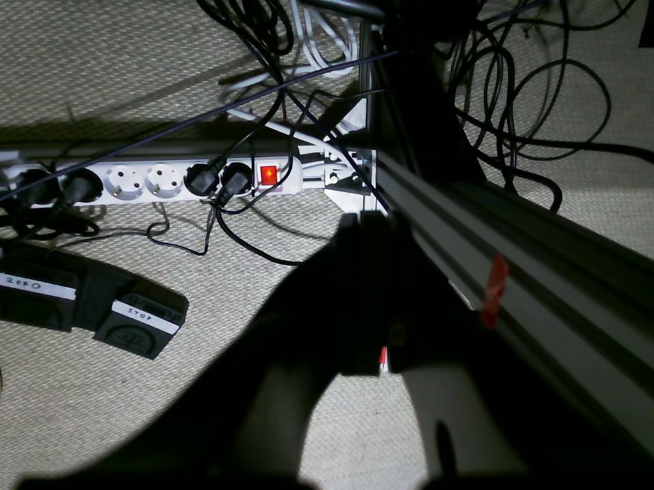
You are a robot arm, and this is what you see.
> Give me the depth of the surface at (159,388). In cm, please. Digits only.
70.3
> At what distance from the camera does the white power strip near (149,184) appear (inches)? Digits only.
18.4
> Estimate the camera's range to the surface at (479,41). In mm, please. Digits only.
521
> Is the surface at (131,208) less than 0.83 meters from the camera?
Yes
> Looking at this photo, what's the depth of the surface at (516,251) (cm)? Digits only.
19.9
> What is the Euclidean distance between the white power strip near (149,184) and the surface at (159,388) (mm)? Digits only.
419
